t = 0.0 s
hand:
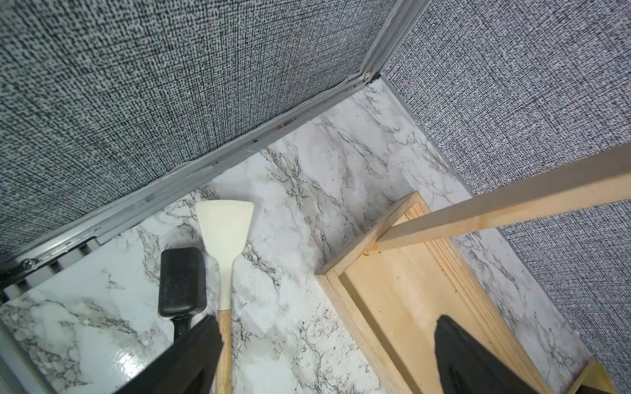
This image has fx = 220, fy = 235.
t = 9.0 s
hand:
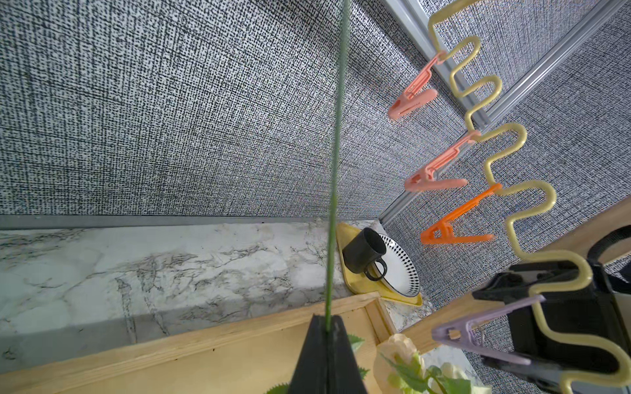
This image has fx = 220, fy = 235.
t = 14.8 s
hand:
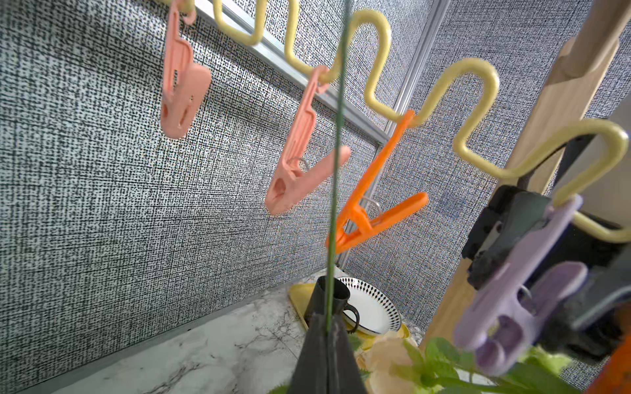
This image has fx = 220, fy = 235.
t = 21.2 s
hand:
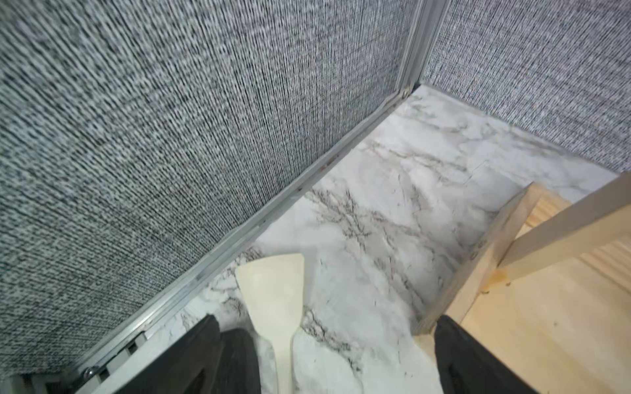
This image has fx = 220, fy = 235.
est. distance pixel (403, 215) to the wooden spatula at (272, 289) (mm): 192
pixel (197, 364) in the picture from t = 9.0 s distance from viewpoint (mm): 294
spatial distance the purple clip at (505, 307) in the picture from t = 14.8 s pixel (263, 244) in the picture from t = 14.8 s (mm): 494
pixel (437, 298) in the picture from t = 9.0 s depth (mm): 782
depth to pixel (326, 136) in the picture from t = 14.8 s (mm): 555
